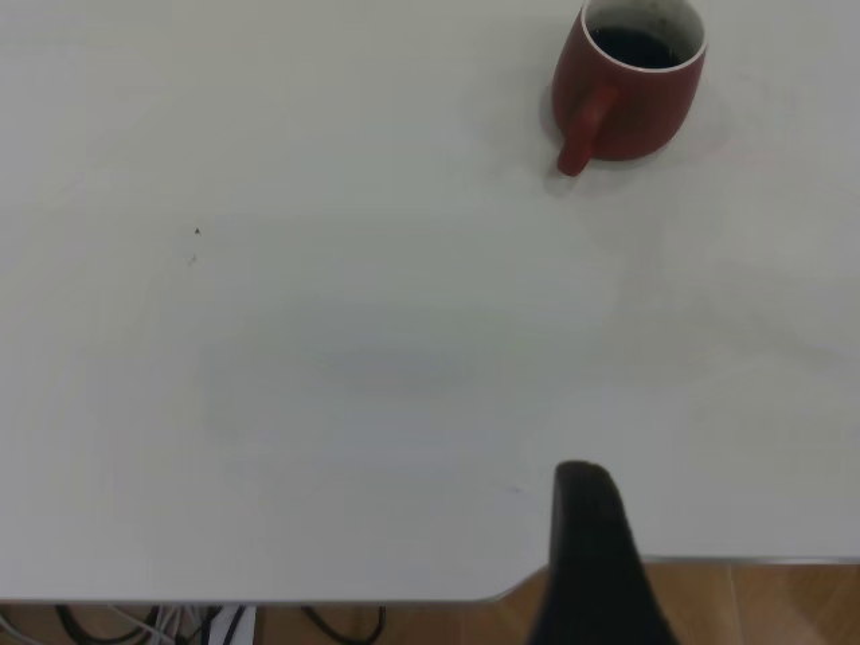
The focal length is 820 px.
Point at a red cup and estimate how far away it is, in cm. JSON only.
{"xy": [620, 110], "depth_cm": 52.6}
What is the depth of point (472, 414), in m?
0.50
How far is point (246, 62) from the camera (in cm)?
61.3
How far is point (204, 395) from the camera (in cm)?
49.8
